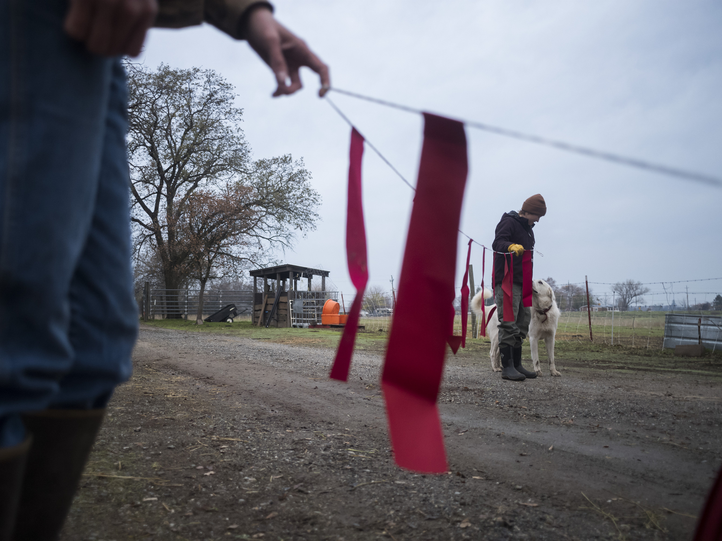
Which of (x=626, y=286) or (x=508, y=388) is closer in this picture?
(x=508, y=388)

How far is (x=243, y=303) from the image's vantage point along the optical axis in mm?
24344

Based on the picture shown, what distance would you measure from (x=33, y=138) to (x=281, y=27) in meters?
0.67

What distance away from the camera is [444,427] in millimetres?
2570

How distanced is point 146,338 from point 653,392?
9.03 metres

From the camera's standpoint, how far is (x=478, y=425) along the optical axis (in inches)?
104

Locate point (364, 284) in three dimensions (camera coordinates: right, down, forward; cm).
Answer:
(1, 4, 123)

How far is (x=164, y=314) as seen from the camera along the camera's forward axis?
2144cm

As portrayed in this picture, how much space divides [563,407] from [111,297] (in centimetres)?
327

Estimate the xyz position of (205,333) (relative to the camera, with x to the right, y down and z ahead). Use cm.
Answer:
(-441, 179, 1220)

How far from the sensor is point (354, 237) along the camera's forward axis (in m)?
1.26

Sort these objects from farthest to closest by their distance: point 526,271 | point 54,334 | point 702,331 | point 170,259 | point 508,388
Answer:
1. point 170,259
2. point 702,331
3. point 526,271
4. point 508,388
5. point 54,334

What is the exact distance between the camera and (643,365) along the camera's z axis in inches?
248

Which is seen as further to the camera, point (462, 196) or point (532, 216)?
point (532, 216)

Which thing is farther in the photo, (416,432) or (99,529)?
(99,529)

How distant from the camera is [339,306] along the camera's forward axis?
17.1 m

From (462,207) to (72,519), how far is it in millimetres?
1445

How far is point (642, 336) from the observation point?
10175 mm

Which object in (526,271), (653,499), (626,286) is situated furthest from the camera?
(626,286)

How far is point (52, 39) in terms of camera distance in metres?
0.59

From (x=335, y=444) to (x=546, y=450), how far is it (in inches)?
40.5

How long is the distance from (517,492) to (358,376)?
9.36ft

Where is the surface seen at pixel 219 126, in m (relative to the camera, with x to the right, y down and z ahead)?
(-6.26, -6.35, 19.04)
